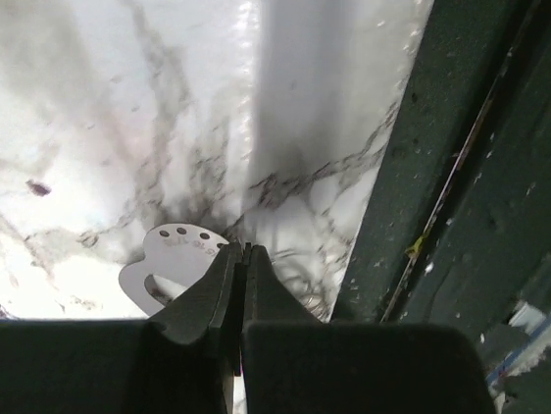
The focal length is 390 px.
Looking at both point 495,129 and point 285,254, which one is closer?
point 495,129

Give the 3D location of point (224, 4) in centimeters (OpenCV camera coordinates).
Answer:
(-1.5, -5.7, 10.7)

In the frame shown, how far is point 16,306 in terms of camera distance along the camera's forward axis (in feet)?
0.784

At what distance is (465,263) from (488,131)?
0.200 ft

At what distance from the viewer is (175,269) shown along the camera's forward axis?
18.3 cm

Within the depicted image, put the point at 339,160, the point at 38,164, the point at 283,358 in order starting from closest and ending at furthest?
1. the point at 283,358
2. the point at 339,160
3. the point at 38,164

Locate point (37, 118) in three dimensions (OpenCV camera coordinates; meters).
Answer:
(-0.090, -0.033, 0.141)

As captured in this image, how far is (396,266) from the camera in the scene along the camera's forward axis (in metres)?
0.170

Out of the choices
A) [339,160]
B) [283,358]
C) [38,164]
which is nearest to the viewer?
[283,358]

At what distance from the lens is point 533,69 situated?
0.358ft

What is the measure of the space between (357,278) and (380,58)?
0.102 m

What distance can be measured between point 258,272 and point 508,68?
9.4 cm

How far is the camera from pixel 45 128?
0.143m

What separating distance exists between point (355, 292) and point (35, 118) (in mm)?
156

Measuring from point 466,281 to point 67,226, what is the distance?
184 mm

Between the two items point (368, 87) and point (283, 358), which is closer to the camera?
point (283, 358)

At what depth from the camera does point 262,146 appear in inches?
5.37

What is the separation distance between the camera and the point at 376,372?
0.031 meters

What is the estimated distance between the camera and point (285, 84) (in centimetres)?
12.0

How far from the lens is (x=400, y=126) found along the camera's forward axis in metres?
0.126

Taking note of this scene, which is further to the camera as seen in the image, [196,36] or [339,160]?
[339,160]

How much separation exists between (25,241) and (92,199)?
0.059 m

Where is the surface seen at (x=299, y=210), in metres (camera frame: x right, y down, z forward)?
(0.009, 0.001, 0.153)
